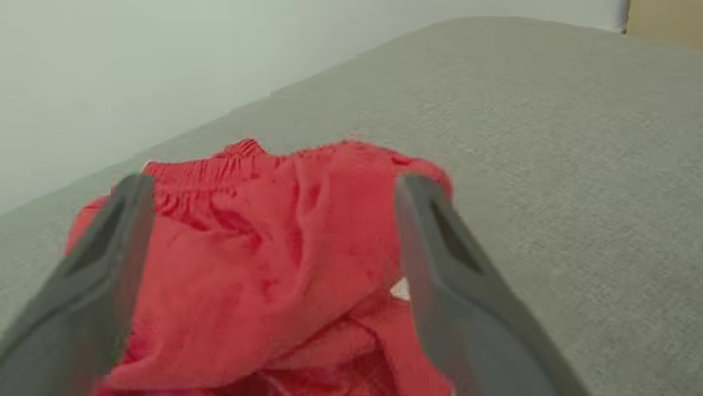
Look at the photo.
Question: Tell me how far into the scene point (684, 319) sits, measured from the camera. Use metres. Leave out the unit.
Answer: 0.29

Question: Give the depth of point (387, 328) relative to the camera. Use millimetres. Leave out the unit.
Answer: 213

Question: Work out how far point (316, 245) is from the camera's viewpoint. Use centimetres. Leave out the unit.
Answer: 20

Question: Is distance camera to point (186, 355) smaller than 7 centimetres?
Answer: nope

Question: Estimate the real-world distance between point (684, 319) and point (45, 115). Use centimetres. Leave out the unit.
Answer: 48

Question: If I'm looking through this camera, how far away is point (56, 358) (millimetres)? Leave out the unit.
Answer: 67

